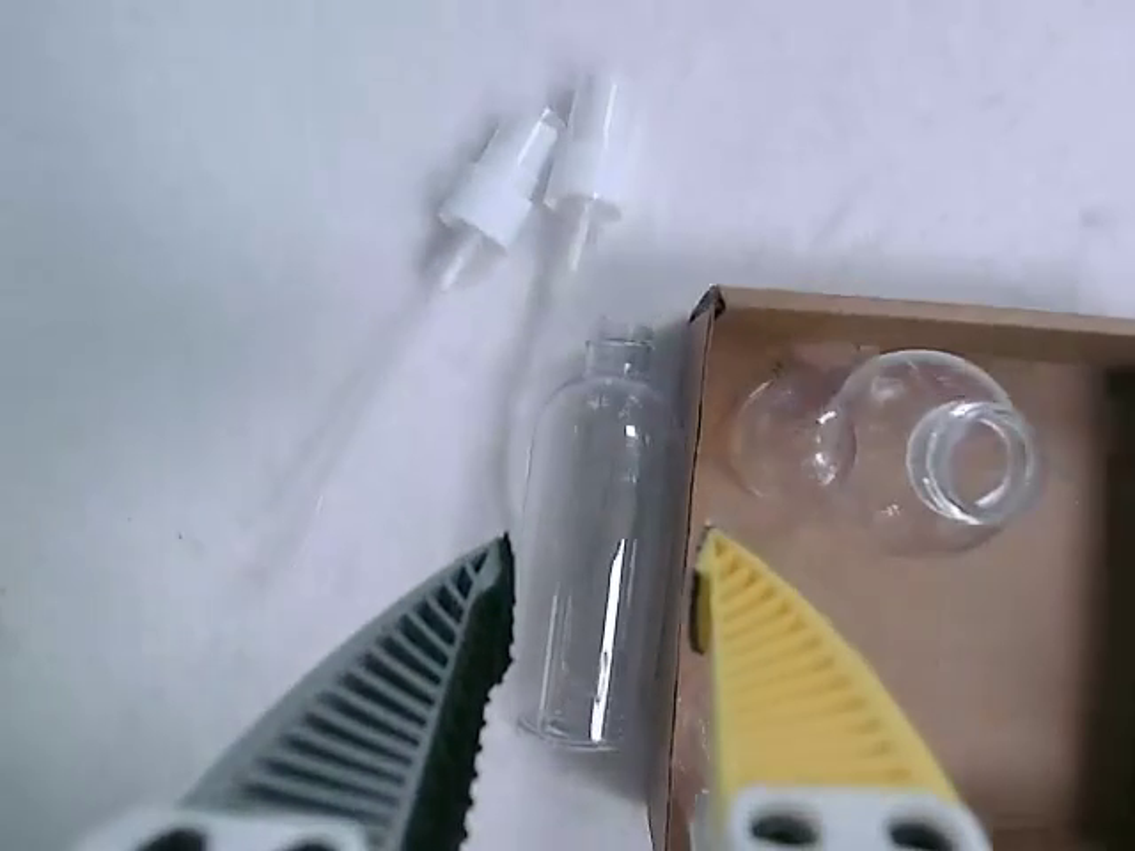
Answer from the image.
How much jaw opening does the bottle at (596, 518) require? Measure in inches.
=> The bottle at (596, 518): about 1.9 inches.
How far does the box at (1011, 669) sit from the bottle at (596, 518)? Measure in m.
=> About 0.140 meters, straight-line.
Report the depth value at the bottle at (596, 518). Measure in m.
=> 0.252 meters, roughly.
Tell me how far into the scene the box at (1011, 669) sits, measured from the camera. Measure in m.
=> Around 0.255 meters.
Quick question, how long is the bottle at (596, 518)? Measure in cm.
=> Looks like 13.4 centimeters.
